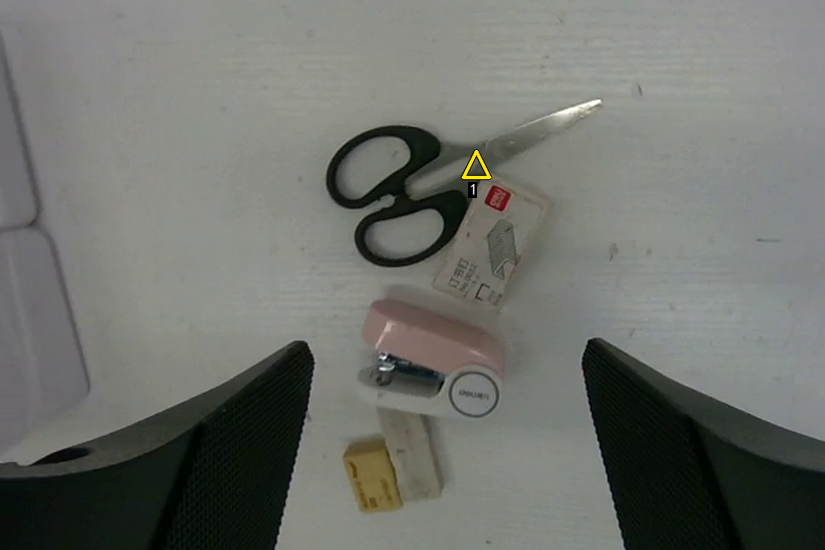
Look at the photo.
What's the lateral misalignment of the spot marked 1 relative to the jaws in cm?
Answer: Right 1.1 centimeters.
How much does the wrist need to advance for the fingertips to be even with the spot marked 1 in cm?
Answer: 9.9 centimeters.
